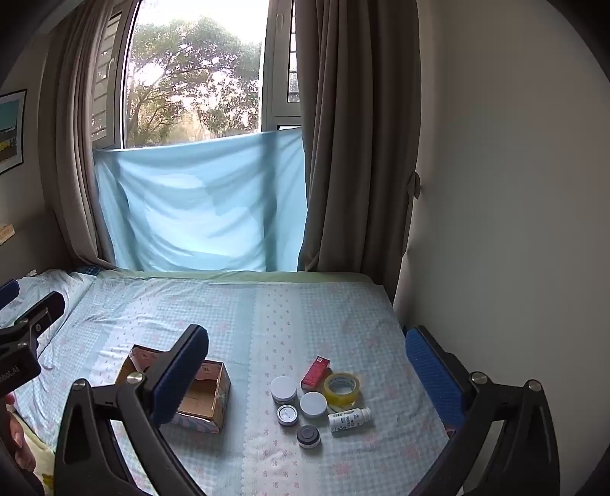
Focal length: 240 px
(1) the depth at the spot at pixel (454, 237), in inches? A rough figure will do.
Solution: 28 in or so.
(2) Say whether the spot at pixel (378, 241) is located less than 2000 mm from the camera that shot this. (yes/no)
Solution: Yes.
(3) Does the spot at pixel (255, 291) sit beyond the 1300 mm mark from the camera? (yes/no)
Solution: No.
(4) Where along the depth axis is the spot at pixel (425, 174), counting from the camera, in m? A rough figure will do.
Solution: That's 0.86 m.
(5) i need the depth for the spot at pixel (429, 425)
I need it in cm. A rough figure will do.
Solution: It's about 43 cm away.
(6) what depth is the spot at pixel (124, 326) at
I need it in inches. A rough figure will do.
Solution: The camera is 27 in from the spot at pixel (124, 326).
